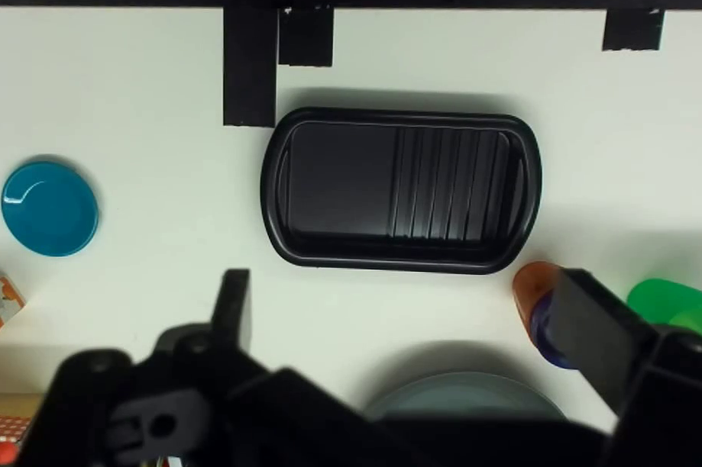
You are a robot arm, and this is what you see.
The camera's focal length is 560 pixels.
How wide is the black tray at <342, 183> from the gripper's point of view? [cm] around 15.2 cm
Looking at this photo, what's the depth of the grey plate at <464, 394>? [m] around 0.603 m
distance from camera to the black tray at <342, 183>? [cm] around 54.5 cm
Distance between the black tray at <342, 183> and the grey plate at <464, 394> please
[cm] around 26.8 cm
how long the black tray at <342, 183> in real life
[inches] around 10.1 in
